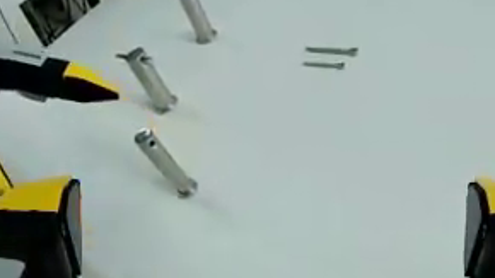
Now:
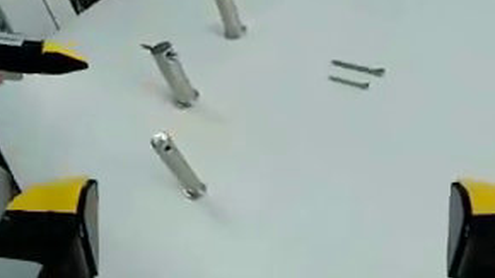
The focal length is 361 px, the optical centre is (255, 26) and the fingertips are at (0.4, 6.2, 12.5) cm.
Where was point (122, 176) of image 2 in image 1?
[108, 178]
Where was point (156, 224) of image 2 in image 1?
[147, 224]
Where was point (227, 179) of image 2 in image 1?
[217, 176]
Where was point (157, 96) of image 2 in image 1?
[136, 104]
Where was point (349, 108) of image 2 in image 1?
[325, 91]
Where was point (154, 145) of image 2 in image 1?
[138, 142]
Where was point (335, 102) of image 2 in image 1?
[312, 87]
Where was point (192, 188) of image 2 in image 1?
[182, 186]
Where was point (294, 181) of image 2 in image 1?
[283, 165]
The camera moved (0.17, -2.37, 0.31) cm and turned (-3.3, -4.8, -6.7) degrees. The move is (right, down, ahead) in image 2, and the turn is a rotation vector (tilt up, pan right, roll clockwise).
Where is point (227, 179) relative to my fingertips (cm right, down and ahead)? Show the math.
Same point in image 1: (217, 176)
Lens distortion: too large to triangulate
Depth by eye ≈ 25.1 cm
Right of the camera ≈ -2.1 cm
Down from the camera ≈ 11.5 cm
Offset = (right, down, depth) - fingertips = (-2.1, 11.5, 25.1) - (0.4, 6.2, 12.5) = (-2.5, 5.3, 12.6) cm
Would the fingertips close on that exact spot? no
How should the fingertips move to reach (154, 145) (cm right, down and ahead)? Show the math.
Same point in image 1: (138, 142)
Lens distortion: significant, but it mostly cancels in the depth
Without the rotation = (138, 142) rotated by (3.3, 4.8, 6.7) degrees = (161, 105)
Parallax in y = 105 - 145 = -40 px
Pixels from centre = 105 - 26 = 79 px
Depth = (focal length * move down - pixels from centre * move ahead) / parallax = (361 * (-2.37) - 79 * 0.31) / (-40) = (-855.57 - 24.49) / (-40) = -880.06 / (-40) = 22.0 cm
Right of the camera ≈ -6.6 cm
Down from the camera ≈ 7.8 cm
Offset = (right, down, depth) - fingertips = (-6.6, 7.8, 22.0) - (0.4, 6.2, 12.5) = (-7.0, 1.6, 9.5) cm
Would the fingertips close on that exact spot? no
